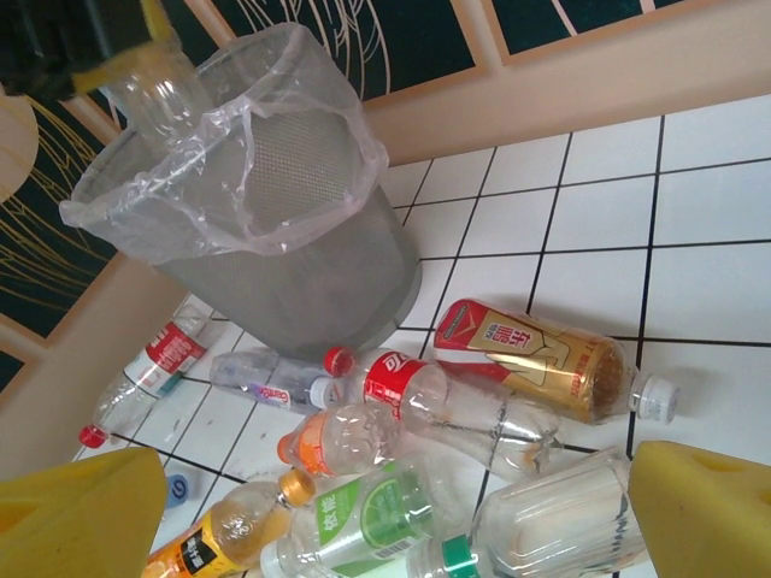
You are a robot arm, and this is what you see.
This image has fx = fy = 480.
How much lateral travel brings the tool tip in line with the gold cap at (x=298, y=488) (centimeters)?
7.8 left
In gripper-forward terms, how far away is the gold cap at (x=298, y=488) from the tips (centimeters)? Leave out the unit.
22.3
